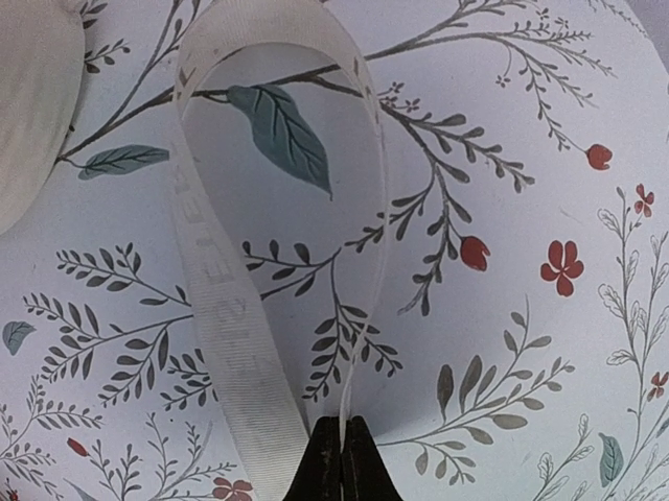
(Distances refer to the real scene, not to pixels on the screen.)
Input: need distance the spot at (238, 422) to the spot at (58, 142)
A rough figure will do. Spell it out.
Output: four inches
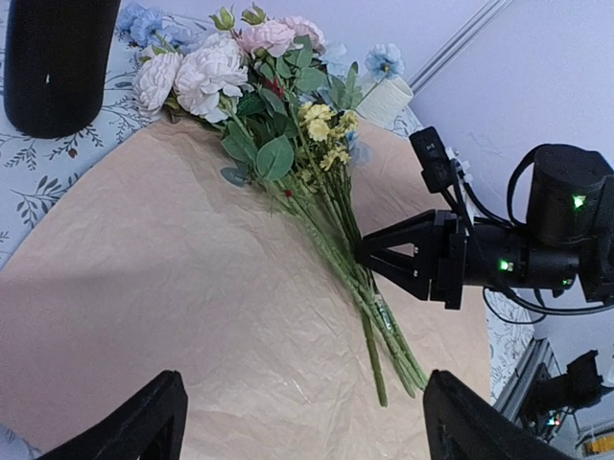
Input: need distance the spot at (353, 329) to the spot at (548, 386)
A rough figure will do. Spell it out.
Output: seventeen inches
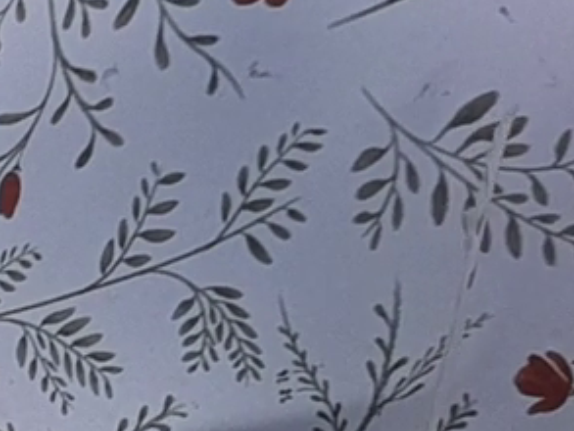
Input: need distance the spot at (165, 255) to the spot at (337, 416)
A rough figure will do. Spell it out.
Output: two inches
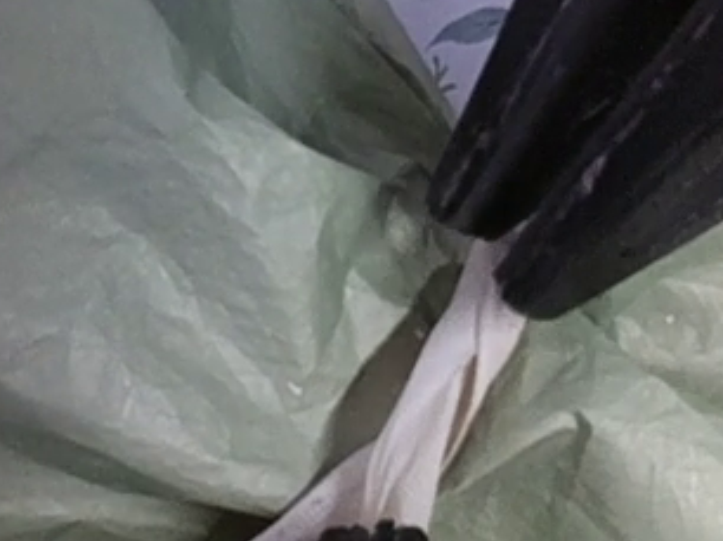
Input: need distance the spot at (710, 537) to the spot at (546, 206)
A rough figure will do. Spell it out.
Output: two inches
